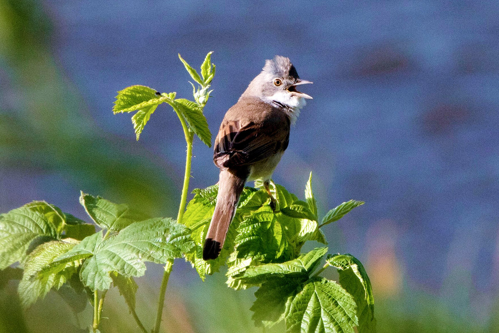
measured depth of the plant stem located at (186, 171):
45.8 cm
real distance the plant stem located at (186, 171) to point (0, 18):
17.8 cm
point (286, 222) depth value:
50.3 cm
